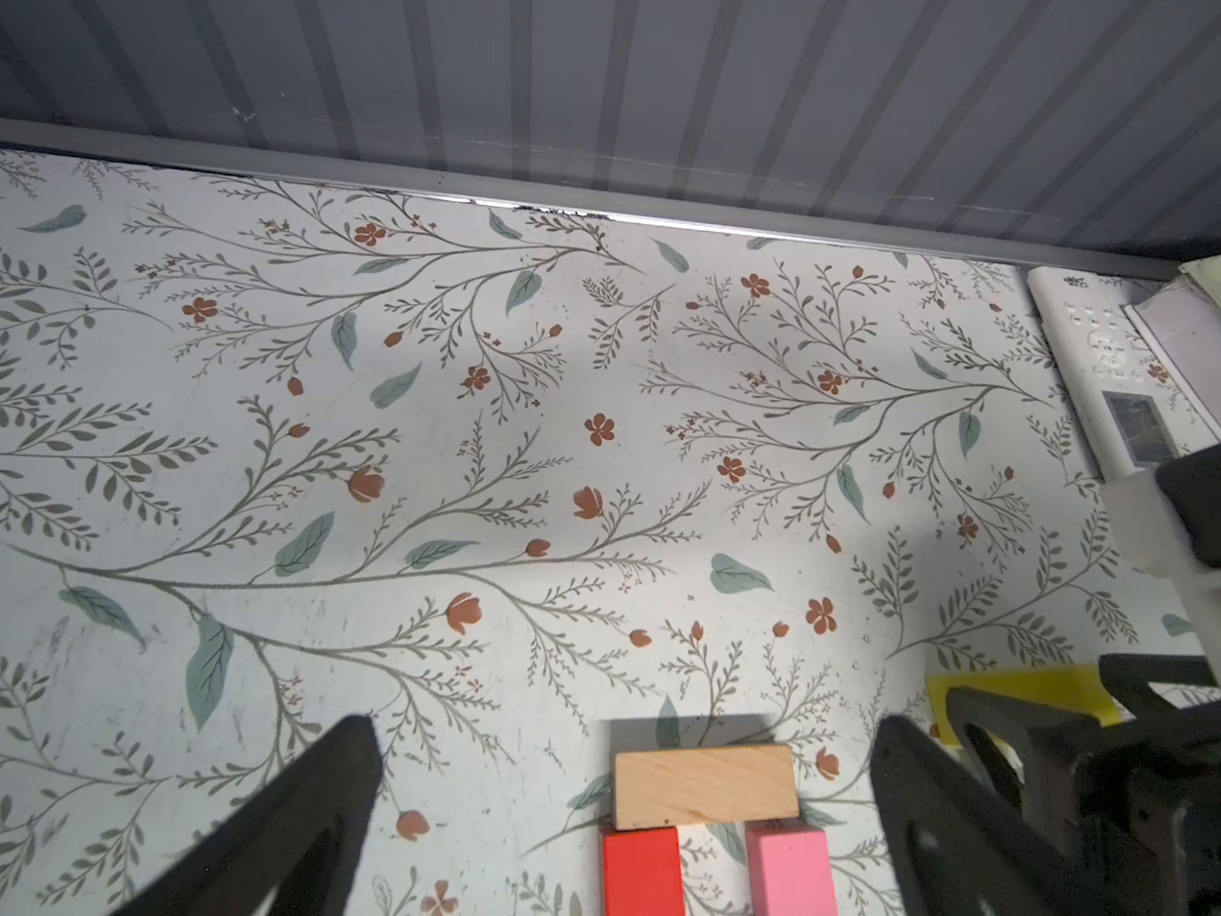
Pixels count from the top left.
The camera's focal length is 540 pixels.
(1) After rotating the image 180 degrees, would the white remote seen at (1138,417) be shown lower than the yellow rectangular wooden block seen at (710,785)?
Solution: yes
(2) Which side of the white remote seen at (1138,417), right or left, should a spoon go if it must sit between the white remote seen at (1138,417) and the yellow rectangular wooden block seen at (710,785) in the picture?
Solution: left
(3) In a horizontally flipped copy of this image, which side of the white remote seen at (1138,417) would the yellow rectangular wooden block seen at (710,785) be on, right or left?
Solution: right
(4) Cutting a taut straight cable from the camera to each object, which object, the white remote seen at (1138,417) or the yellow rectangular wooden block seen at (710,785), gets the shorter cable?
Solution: the yellow rectangular wooden block
